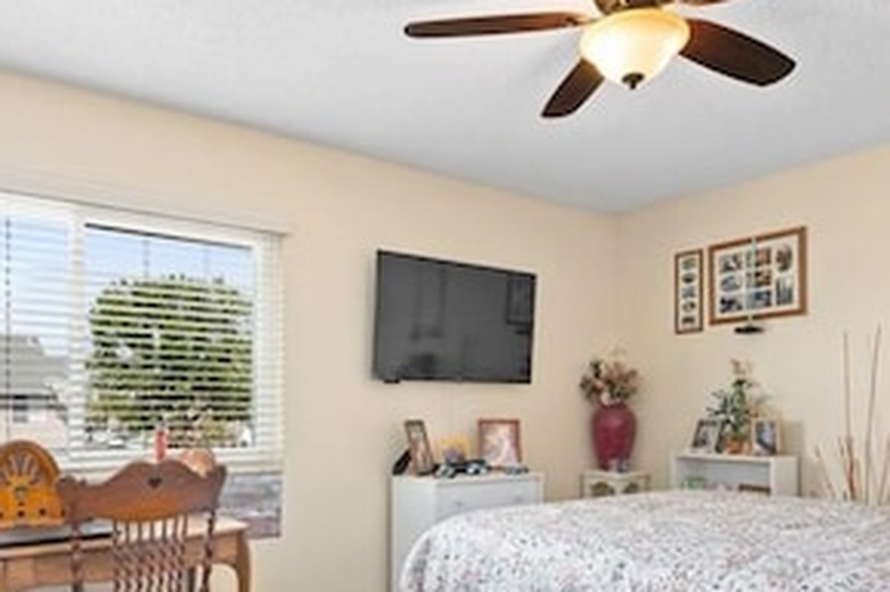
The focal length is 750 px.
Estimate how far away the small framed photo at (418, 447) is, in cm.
407.8
